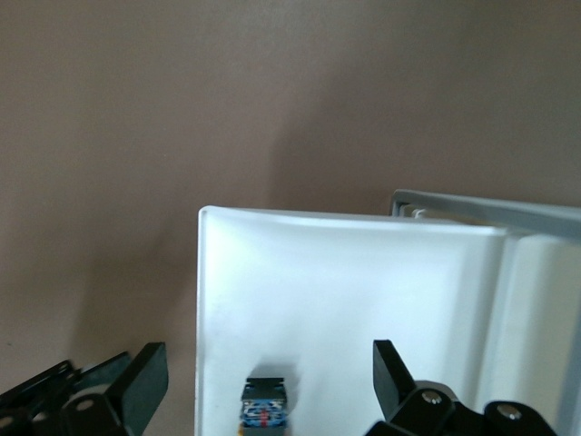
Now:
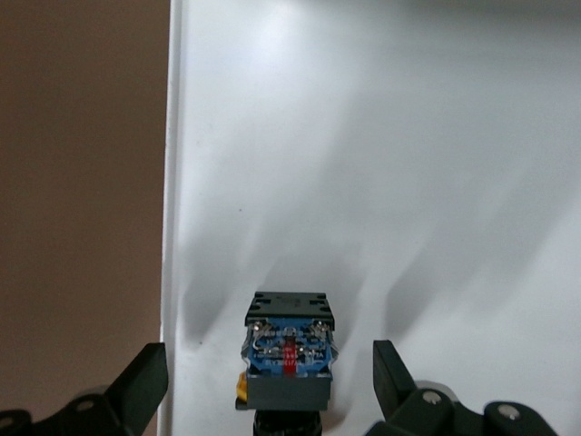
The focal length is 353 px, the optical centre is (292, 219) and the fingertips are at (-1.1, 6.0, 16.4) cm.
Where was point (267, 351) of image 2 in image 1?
[252, 415]
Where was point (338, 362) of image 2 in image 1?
[289, 419]
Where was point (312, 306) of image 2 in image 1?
[276, 388]
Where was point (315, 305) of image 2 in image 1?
[277, 388]
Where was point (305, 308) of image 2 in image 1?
[272, 390]
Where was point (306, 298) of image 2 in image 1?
[273, 383]
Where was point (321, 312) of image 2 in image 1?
[280, 392]
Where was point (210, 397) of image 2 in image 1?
out of view
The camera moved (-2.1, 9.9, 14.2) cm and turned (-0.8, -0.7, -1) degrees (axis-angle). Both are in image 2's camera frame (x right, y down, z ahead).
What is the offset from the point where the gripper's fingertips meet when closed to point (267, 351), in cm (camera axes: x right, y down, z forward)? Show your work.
Same point in image 1: (252, 415)
Lens distortion: small
Corrected for the turn = (252, 415) rotated by (0.8, 0.7, 1) degrees = (253, 408)
Disparity in y = 408 − 351 = 57 px
Pixels from centre = 408 − 219 = 189 px
Depth = (focal length × move down − pixels from centre × move ahead) ÷ disparity = (353 × 9.9 − 189 × 14.2) ÷ 57 = (3494.7 − 2683.8) ÷ 57 = 810.9 ÷ 57 = 14.2 cm
Right of the camera = (x − centre x) × depth ÷ focal length = (267 − 292) × 14.2 ÷ 353 = -1.0 cm
Down from the camera = (y − centre y) × depth ÷ focal length = (351 − 219) × 14.2 ÷ 353 = 5.3 cm
Offset = (right, down, depth) − fingertips = (-1.0, 5.3, 14.2) − (-1.1, 6.0, 16.4) = (0.1, -0.7, -2.2) cm
Between the fingers? yes
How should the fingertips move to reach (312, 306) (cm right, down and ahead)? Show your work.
Same point in image 1: (276, 388)
Lens distortion: small
Corrected for the turn = (276, 388) rotated by (0.8, 0.7, 1) degrees = (278, 382)
Disparity in y = 382 − 306 = 76 px
Pixels from centre = 382 − 219 = 163 px
Depth = (focal length × move down − pixels from centre × move ahead) ÷ disparity = (353 × 9.9 − 163 × 14.2) ÷ 76 = (3494.7 − 2314.6) ÷ 76 = 1180.1 ÷ 76 = 15.5 cm
Right of the camera = (x − centre x) × depth ÷ focal length = (312 − 292) × 15.5 ÷ 353 = 0.9 cm
Down from the camera = (y − centre y) × depth ÷ focal length = (306 − 219) × 15.5 ÷ 353 = 3.8 cm
Offset = (right, down, depth) − fingertips = (0.9, 3.8, 15.5) − (-1.1, 6.0, 16.4) = (2.0, -2.2, -0.9) cm
Between the fingers? no
